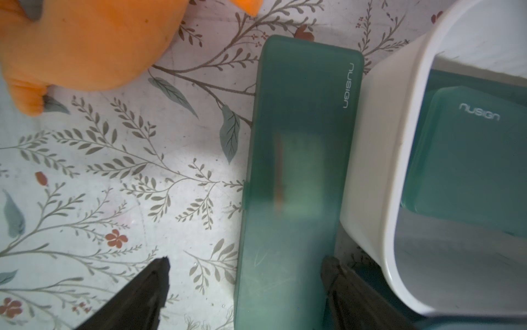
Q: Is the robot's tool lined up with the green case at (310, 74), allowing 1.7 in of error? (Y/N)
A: N.
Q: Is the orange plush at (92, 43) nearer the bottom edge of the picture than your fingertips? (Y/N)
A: N.
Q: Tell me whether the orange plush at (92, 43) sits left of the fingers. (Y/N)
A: Y.
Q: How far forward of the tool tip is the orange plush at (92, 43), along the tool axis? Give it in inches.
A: 1.7 in.
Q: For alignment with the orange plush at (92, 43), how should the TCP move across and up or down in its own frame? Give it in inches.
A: 3.0 in to the left and 3.8 in up.
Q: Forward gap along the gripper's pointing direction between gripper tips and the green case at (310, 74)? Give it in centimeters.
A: 6.9 cm.
